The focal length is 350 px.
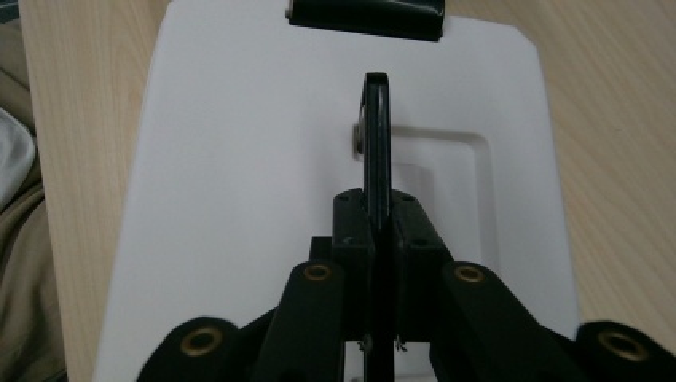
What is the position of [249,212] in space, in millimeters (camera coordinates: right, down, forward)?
(-29, 7, 116)

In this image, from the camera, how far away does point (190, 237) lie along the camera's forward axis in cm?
10.8

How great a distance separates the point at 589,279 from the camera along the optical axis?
22.0 cm

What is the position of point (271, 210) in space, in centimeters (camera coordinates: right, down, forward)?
(-2.2, 0.7, 11.8)

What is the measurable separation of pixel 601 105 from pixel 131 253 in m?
0.310

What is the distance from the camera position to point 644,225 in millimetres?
229

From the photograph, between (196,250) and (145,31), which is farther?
(145,31)

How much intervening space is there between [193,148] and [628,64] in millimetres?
322

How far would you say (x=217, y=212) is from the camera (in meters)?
0.113

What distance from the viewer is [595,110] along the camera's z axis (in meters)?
0.254

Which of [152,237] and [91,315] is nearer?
[152,237]

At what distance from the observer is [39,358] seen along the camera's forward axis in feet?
0.976

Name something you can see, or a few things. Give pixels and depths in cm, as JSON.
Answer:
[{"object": "thin upright handle", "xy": [375, 136], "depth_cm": 9.5}, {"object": "lid", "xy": [239, 183], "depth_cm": 11.9}, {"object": "clip", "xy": [367, 18], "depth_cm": 14.2}]

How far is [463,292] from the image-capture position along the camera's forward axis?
0.064m

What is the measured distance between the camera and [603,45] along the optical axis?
270 mm

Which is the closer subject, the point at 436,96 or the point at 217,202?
the point at 217,202

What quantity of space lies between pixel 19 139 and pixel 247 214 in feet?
1.141
